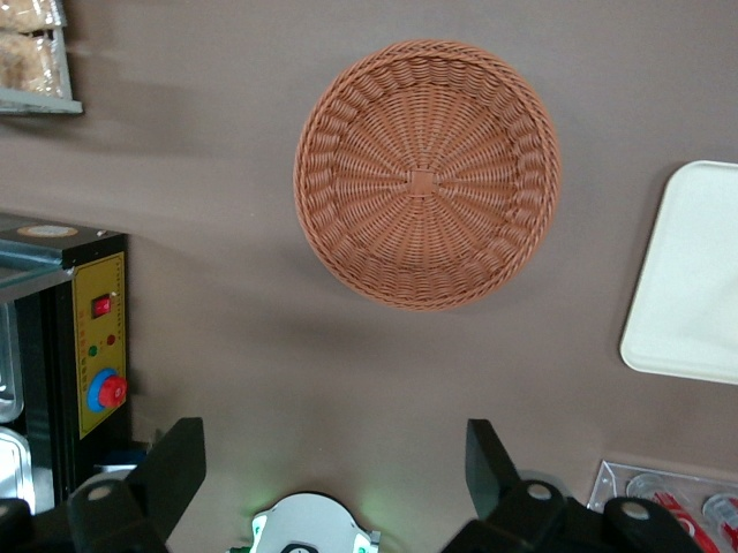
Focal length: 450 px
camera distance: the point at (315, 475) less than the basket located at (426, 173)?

No.

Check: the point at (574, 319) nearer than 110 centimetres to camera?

Yes.

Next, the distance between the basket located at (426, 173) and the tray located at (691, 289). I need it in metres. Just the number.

0.360

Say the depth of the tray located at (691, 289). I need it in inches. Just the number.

21.6

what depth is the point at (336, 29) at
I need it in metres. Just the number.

0.512

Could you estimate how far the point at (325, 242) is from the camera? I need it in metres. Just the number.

0.533

